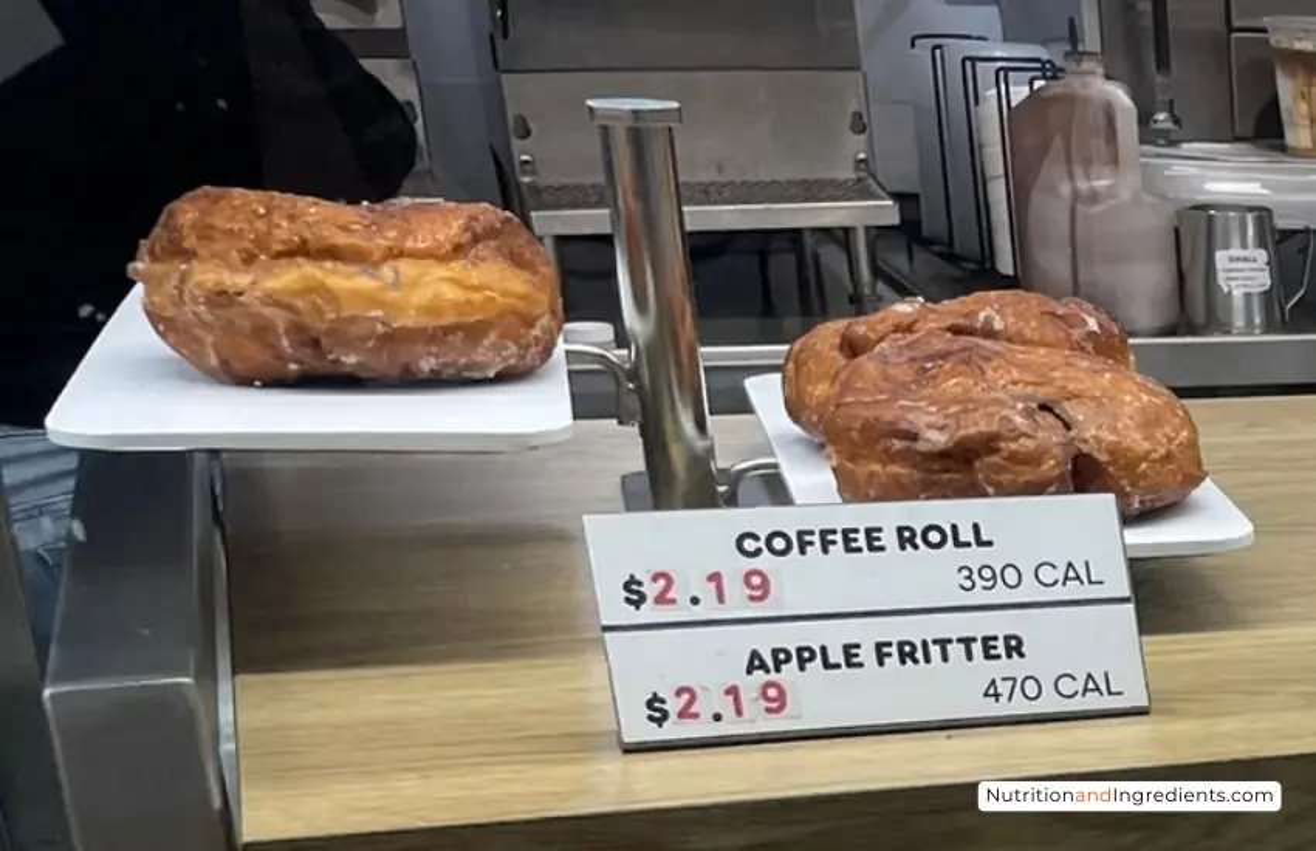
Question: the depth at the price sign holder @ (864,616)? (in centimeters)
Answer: 63.5

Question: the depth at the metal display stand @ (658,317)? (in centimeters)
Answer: 73.5

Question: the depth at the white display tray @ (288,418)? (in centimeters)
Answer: 66.3

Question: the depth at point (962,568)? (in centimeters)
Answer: 64.1

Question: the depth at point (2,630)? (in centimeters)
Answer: 58.9

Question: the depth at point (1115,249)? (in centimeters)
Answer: 103.3

